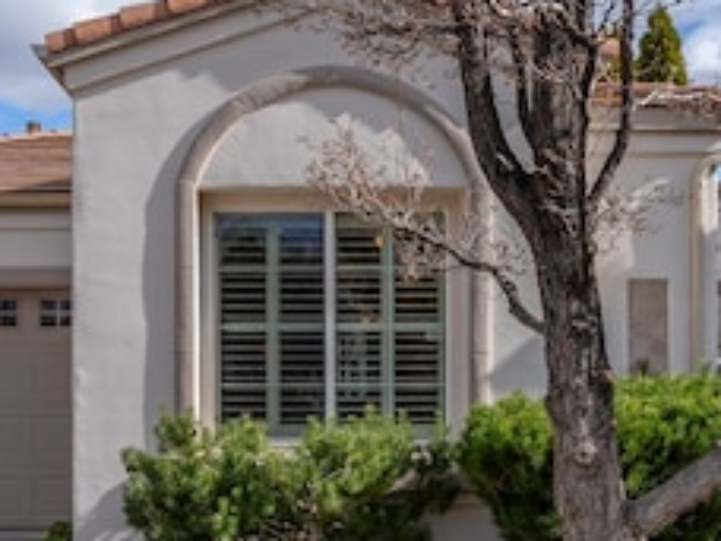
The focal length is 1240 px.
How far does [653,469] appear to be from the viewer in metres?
8.21

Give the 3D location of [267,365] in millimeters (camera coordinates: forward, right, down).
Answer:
(9452, -727, 725)

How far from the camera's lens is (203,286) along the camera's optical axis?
9355 mm

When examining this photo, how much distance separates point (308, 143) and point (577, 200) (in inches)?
172

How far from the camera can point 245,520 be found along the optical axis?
8.42 m

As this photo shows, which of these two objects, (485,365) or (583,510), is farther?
(485,365)

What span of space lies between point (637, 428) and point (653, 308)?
6.02 ft

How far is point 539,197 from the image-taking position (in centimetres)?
519

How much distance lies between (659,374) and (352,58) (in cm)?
334

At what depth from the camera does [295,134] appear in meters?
9.29

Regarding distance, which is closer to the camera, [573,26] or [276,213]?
[573,26]

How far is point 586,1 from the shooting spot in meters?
5.09

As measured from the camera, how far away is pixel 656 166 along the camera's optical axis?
31.9 ft

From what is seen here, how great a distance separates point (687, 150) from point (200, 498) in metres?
4.50

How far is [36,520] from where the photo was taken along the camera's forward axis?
1181 centimetres

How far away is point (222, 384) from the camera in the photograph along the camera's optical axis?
9.39 m

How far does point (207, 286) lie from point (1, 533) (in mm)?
4088

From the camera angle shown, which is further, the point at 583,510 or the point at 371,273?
the point at 371,273

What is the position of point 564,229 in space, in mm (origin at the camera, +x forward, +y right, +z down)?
(5181, 812, -169)

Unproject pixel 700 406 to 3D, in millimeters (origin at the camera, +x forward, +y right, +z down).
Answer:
(8283, 2138, 866)

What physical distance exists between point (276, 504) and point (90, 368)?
180cm
